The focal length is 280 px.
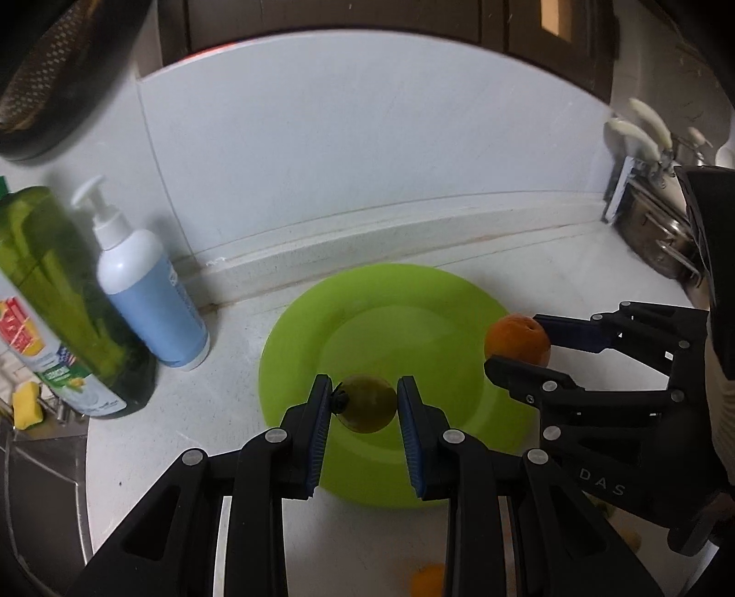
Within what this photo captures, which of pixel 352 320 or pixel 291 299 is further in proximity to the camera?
pixel 291 299

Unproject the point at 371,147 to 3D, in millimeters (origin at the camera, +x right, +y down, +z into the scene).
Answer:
(7, -155, 235)

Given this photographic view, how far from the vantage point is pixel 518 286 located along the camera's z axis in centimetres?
28.9

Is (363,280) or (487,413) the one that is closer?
(487,413)

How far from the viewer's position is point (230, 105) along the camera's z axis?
16.3 centimetres

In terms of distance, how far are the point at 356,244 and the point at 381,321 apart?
0.092m

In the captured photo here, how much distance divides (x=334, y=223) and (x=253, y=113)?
140 millimetres

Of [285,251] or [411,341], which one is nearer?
[411,341]

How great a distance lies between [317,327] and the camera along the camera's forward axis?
0.242 metres

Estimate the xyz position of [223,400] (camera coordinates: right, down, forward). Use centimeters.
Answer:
(-11.8, 7.5, 20.9)

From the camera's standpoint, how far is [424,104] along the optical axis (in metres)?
0.213

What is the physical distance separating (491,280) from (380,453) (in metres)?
0.225

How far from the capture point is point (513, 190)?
1.071 feet

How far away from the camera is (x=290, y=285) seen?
299mm

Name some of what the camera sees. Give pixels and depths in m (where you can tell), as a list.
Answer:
- small green fruit (368,409): 0.113 m
- sink (28,496)
- white-and-blue pump bottle (143,294): 0.155 m
- pale wall panel (368,152): 0.237 m
- green plate (414,317): 0.256 m
- yellow sponge (25,404)

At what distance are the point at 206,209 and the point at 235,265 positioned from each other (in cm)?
6.5

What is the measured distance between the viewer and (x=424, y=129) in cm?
23.4

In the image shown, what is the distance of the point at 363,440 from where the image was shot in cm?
18.2
